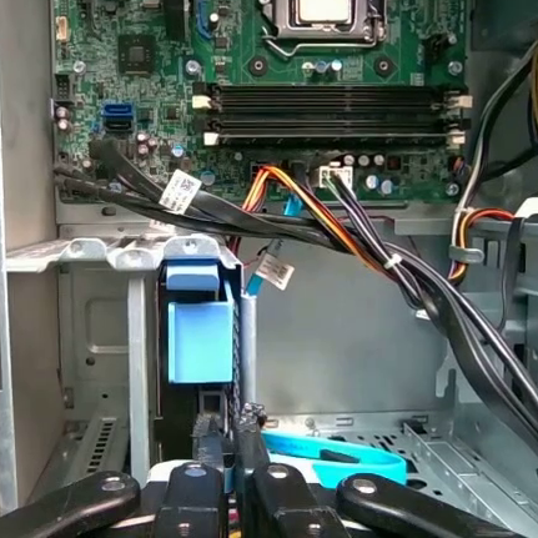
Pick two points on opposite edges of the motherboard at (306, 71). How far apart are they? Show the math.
Actual size: about 24.2 cm
Edges: (54, 71), (463, 71)
Apparent size = 463 - 54 = 409 px
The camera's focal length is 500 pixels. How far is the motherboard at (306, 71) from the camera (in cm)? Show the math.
Distance = focal length * actual size / apparent size = 500 * 24.2 / 409 = 29.6 cm
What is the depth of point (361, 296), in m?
0.322
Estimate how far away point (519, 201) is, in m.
0.310
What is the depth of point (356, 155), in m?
0.292
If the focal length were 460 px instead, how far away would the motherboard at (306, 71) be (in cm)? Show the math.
Distance = focal length * actual size / apparent size = 460 * 24.2 / 409 = 27.2 cm
